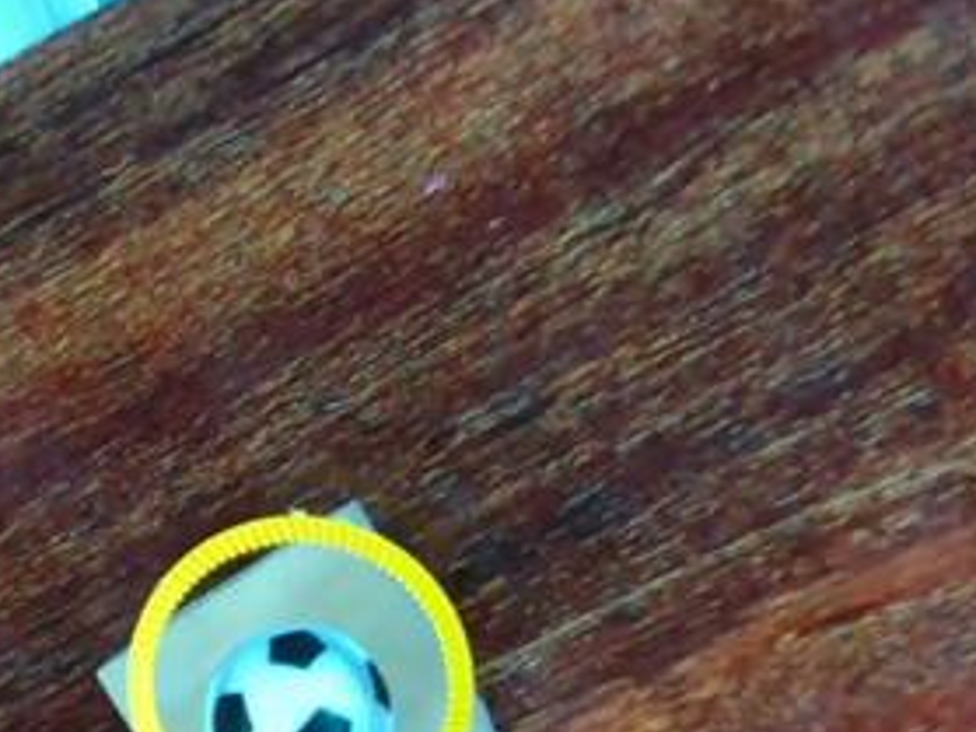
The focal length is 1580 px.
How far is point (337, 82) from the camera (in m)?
0.366
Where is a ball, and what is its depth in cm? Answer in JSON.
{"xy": [299, 691], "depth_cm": 28.4}
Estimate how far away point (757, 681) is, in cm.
37.2
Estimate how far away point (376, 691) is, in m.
0.291
